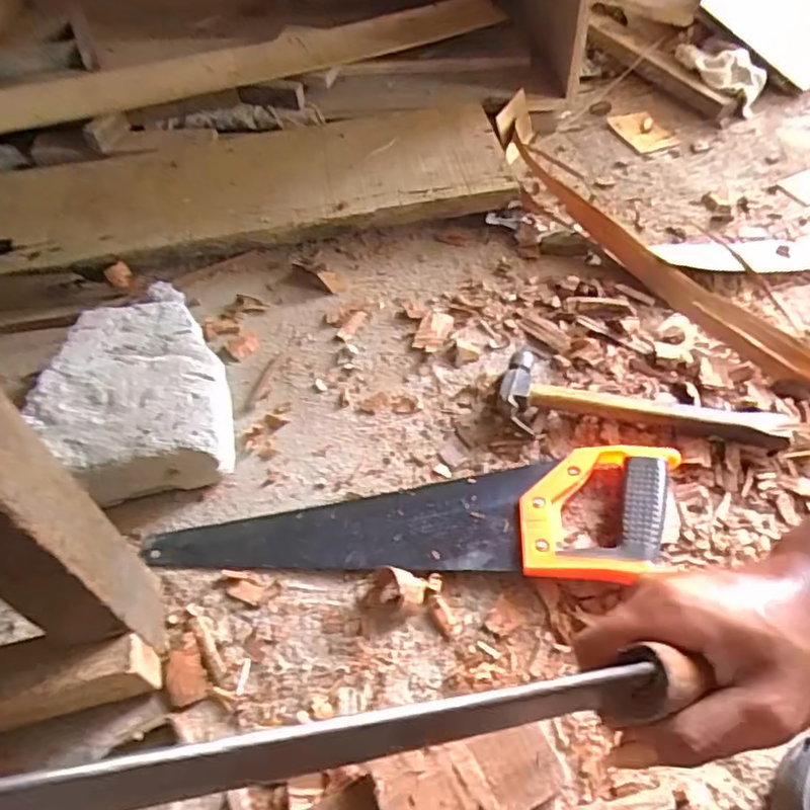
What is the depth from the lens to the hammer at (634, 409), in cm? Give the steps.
Opposite edges: (506, 369), (789, 439)
Actual span across the view ≈ 27.1 cm
Span in the image = √((789 - 506)² + (439 - 369)²) = 292 px
Focal length ≈ 620 px
Depth = focal length × actual span / span in the image = 620 × 27.1 / 292 = 57.5 cm
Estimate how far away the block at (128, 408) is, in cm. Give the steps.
Opposite edges: (85, 310), (188, 489)
Actual span across the view ≈ 19.6 cm
Span in the image = √((188 - 85)² + (489 - 310)²) = 207 px
Depth = focal length × actual span / span in the image = 620 × 19.6 / 207 = 58.7 cm
